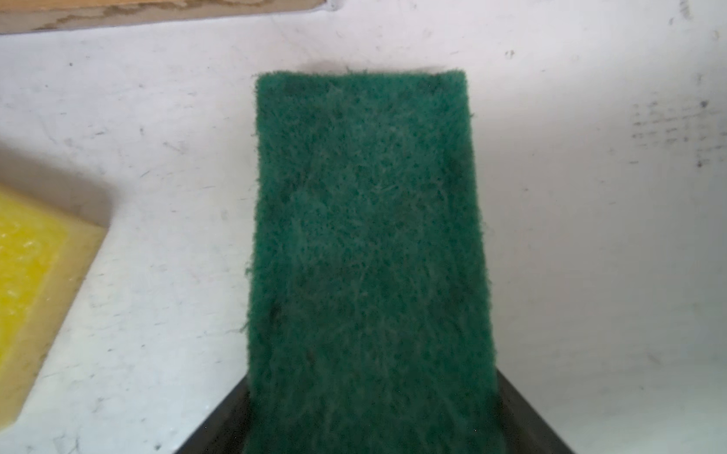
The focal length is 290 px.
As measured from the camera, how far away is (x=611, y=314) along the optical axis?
0.110 metres

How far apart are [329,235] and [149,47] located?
0.109 m

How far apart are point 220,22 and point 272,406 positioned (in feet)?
0.436

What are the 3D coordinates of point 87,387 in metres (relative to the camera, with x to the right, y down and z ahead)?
(-0.097, 0.053, 0.110)

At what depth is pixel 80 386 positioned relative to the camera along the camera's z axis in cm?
11.0

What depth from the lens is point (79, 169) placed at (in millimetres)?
115

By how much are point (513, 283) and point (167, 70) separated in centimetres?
15.7

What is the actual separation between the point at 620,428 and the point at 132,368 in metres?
0.178

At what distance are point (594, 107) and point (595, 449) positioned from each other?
12.3 centimetres

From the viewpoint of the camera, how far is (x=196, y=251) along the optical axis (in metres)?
0.113

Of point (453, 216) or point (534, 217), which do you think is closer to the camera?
point (453, 216)

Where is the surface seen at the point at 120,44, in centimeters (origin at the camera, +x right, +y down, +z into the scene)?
(-9.8, -6.9, 11.8)

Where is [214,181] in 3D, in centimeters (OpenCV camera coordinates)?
(-5.7, -1.7, 11.4)

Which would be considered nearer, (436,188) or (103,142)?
(436,188)

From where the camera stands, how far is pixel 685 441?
107 millimetres

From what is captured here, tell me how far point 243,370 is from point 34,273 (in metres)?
0.071

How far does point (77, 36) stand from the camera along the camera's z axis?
0.118 metres

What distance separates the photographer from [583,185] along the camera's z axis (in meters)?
0.114

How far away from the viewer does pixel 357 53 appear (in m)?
0.117

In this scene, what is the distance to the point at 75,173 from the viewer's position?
11.5cm

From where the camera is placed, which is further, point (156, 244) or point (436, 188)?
point (156, 244)
